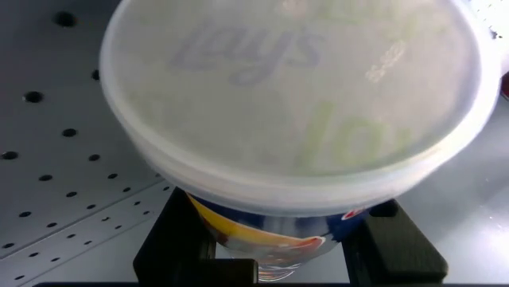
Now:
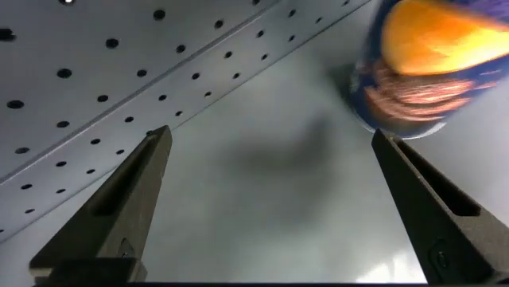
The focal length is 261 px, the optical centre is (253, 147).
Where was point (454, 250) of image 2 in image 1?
on the gripper
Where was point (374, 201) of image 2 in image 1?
out of view
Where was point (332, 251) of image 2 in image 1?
out of view
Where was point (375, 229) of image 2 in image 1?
out of view
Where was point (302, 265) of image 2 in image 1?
out of view
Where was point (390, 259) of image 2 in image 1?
out of view
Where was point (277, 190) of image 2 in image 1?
out of view
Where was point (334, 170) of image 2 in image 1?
out of view
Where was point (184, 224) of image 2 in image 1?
out of view
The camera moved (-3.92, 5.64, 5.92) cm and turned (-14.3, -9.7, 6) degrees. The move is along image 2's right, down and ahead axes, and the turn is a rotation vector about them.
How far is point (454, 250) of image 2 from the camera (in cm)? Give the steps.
Same point in image 1: it moves with the camera, so can't triangulate
Depth: about 7.4 cm
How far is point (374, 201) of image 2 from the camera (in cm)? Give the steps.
Same point in image 1: out of view, so can't triangulate
Depth: about 16.8 cm
